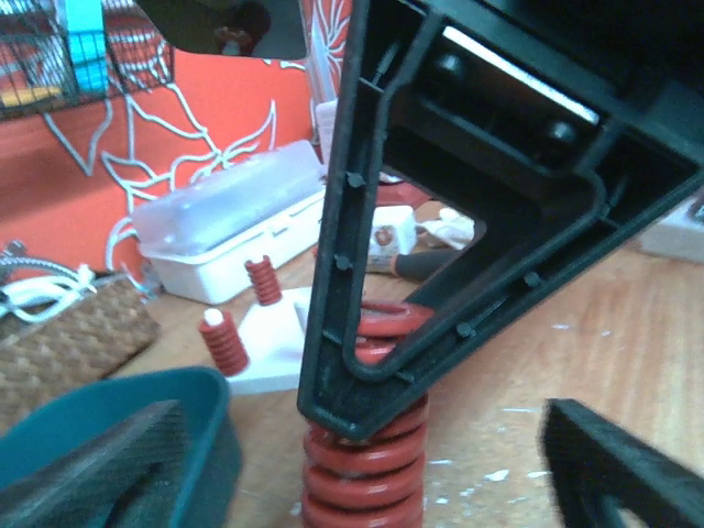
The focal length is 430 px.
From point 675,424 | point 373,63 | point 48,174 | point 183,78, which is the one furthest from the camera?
point 183,78

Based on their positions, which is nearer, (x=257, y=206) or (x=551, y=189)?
(x=551, y=189)

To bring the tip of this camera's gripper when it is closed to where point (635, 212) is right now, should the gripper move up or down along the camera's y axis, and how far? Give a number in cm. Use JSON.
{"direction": "up", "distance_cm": 4.3}

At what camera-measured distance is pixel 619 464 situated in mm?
74

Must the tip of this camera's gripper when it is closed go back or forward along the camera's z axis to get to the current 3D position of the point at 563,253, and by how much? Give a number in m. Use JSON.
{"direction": "back", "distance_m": 0.020}

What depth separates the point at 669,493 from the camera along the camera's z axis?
0.06 metres

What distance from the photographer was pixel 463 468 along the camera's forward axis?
0.864 ft

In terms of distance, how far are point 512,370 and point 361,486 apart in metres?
0.27

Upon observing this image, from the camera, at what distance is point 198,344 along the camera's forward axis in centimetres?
47.2

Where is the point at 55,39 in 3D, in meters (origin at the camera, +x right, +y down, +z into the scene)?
(-0.317, -0.240, 0.442)

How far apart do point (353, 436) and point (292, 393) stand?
30.0cm

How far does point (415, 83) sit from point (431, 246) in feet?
1.65

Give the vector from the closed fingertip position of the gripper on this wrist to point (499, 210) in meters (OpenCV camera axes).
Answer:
(0.037, -0.049, 0.020)

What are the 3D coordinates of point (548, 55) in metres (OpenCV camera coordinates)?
(0.028, -0.032, 0.063)

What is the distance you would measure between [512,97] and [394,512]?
82mm

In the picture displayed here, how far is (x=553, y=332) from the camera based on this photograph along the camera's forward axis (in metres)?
0.36

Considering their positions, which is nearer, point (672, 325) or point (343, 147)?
point (343, 147)

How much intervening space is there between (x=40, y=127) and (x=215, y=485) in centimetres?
53.3

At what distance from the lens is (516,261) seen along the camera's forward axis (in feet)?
0.26

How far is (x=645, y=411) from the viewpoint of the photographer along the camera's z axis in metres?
0.27

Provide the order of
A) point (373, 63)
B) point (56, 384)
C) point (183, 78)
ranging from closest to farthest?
point (373, 63)
point (56, 384)
point (183, 78)

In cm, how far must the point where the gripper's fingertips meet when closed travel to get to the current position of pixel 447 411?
23.1

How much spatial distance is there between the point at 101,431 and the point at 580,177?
0.09 meters

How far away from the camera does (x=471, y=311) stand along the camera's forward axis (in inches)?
3.14

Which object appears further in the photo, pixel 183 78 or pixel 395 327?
pixel 183 78

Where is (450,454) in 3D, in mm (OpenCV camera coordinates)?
(58, 119, 274)

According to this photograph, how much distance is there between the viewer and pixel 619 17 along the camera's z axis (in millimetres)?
67
